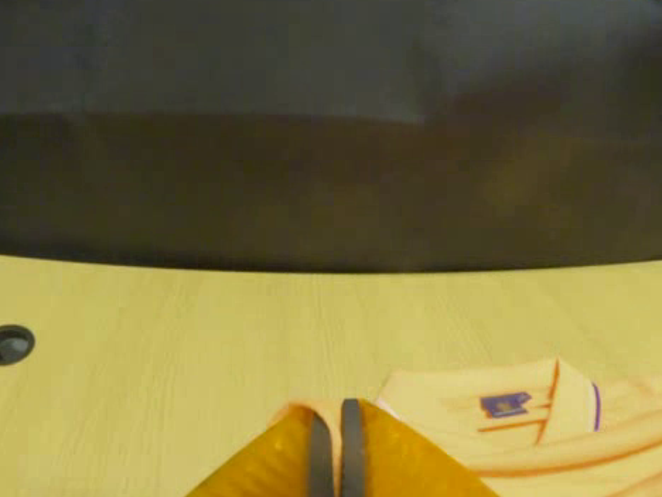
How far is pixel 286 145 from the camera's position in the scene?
1.295 feet

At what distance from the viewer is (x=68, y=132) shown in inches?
14.60

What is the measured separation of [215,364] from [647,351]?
42.3 cm

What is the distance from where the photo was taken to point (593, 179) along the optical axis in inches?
17.46

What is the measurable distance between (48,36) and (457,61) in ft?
1.27

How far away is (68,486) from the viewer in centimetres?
22.2

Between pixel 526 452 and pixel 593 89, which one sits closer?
pixel 526 452

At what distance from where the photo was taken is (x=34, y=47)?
1.059 ft

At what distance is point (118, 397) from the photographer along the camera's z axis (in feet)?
0.99

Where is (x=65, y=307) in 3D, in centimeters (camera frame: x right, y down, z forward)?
(-25.4, 7.1, 38.0)

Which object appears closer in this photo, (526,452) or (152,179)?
(526,452)

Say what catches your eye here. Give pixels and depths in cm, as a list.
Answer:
- black booth wall (306, 109): 37.7 cm
- collar (518, 400): 32.2 cm
- wooden table (94, 407): 29.0 cm

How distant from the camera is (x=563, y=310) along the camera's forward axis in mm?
441

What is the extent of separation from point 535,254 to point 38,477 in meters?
0.54

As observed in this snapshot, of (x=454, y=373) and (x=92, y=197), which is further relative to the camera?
(x=92, y=197)

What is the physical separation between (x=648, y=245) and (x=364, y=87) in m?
0.47

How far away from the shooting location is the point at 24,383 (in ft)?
0.96

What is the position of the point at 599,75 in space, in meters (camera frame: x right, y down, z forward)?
(0.276, -0.193, 0.372)
